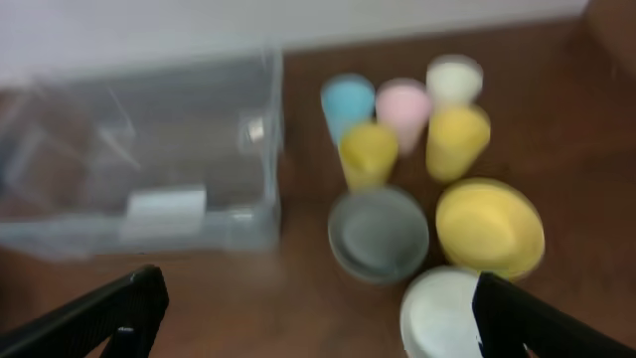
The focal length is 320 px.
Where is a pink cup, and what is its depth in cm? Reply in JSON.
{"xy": [402, 100], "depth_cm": 47.0}
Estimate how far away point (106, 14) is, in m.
0.57
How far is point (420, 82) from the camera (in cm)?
58.3
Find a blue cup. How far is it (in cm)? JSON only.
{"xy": [348, 93], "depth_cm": 48.2}
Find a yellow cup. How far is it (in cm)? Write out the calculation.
Pixel: (368, 148)
Edges: (363, 123), (376, 186)
Size in pixels = √((376 − 363)² + (186 − 123)²) = 64 px
True size ≈ 8.6 cm
Depth = focal length × true size ÷ size in pixels = 320 × 8.6 ÷ 64 = 43.0 cm
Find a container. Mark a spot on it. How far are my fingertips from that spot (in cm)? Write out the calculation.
Where the fingertips would meet: at (314, 296), depth ≈ 9.5 cm
Container: at (140, 149), depth ≈ 55.4 cm
Forward = object depth − fingertip depth = 55.4 − 9.5 = 45.9 cm
Right of the fingertips ≈ -30.1 cm
Down from the fingertips ≈ -8.3 cm
Straight-line distance = √(forward² + right² + down²) = √(45.9² + (-30.1)² + (-8.3)²) = 55.5 cm
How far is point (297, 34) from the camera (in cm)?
63.9
